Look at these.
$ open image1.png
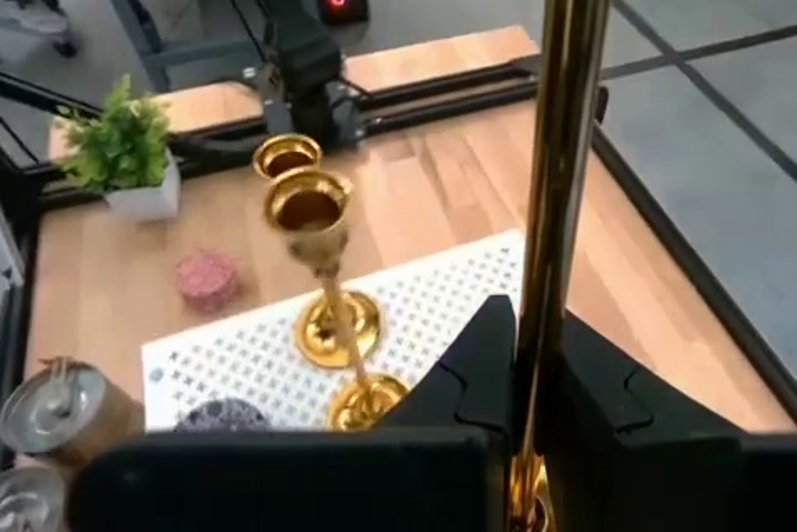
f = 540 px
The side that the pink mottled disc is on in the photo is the left.
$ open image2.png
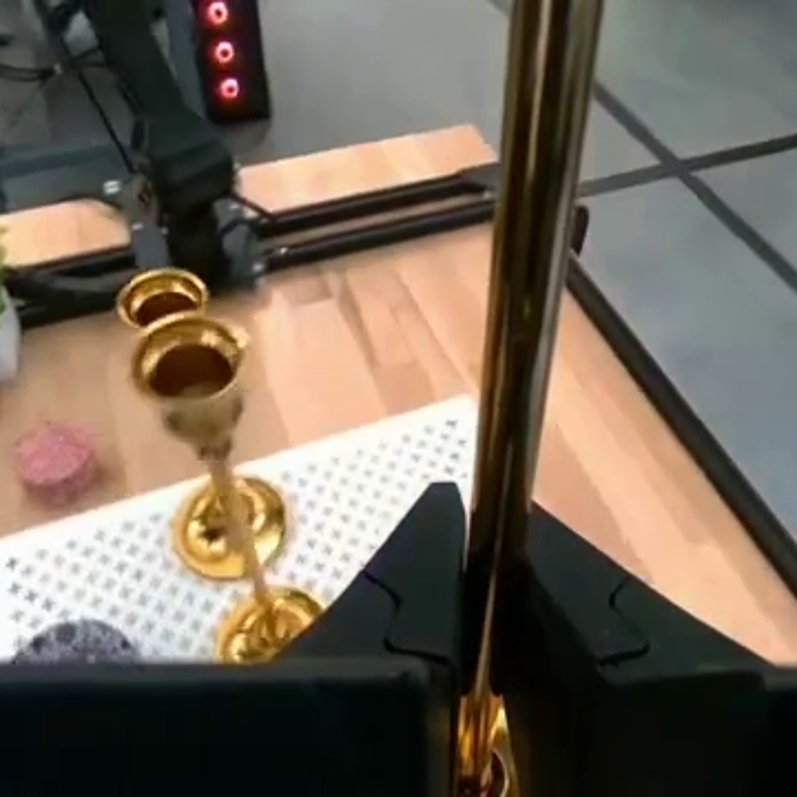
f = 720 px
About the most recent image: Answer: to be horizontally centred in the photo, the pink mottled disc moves right.
